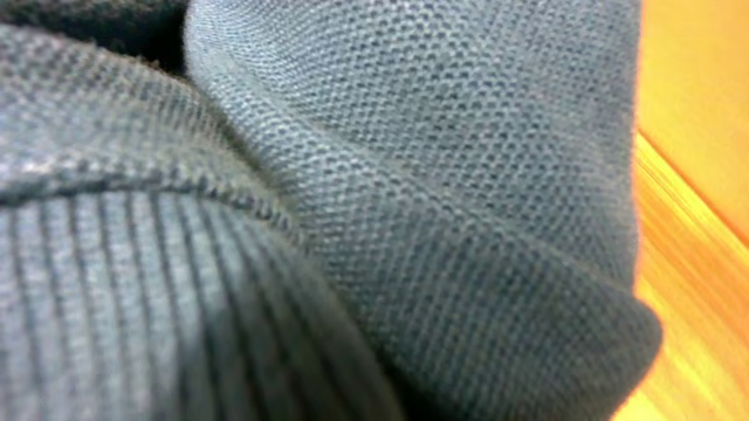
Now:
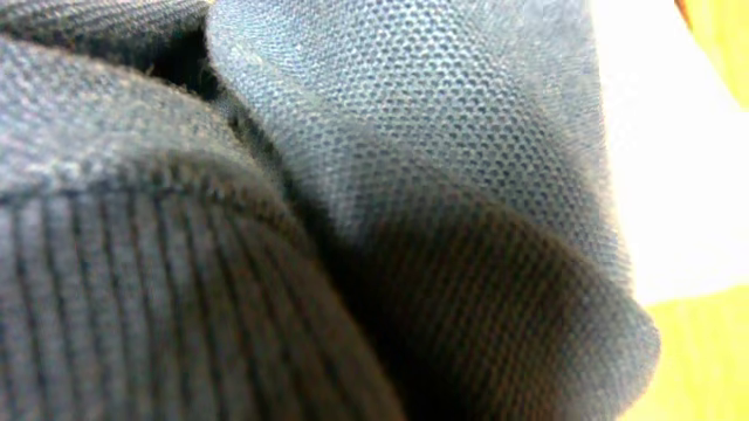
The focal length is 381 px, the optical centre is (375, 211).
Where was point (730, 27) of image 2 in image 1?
out of view
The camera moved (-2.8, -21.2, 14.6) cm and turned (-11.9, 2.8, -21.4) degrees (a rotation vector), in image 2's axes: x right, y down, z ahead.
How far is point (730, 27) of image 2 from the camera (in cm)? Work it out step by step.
Match in image 1: out of view, so can't triangulate
Depth ≈ 32.1 cm
